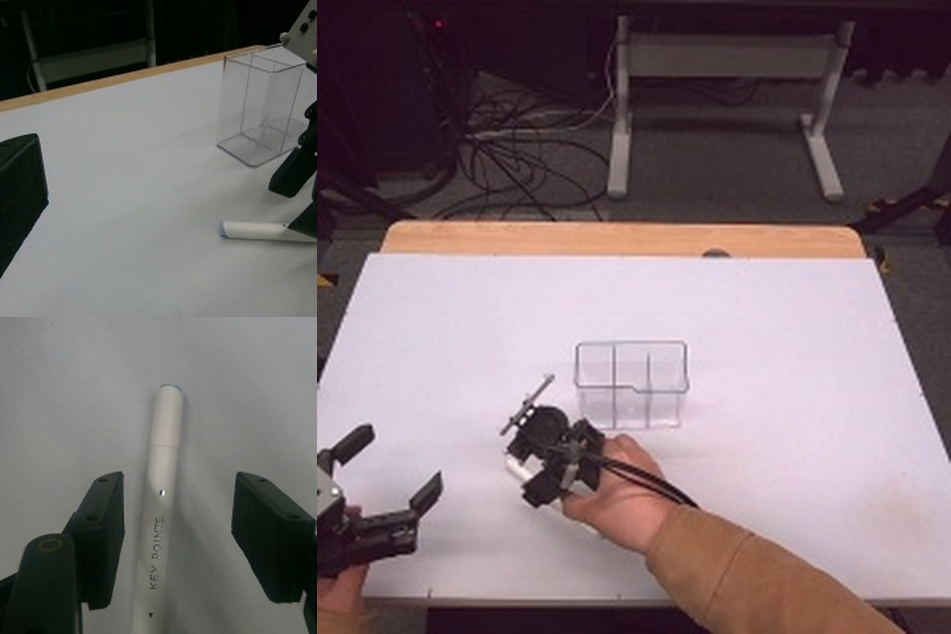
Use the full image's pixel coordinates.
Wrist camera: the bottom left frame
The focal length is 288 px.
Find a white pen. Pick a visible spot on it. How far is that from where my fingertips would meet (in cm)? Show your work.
Where the fingertips would meet: pixel (170, 492), depth ≈ 11.2 cm
White pen: pixel (159, 514), depth ≈ 11.8 cm
Ahead = object depth - fingertip depth = 11.8 - 11.2 = 0.6 cm
Right of the fingertips ≈ -0.4 cm
Down from the fingertips ≈ 1.0 cm
Total distance = √(ahead² + right² + down²) = √(0.6² + (-0.4)² + 1.0²) = 1.2 cm
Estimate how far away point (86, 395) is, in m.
0.138
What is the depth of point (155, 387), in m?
0.138
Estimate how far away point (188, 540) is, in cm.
12.7
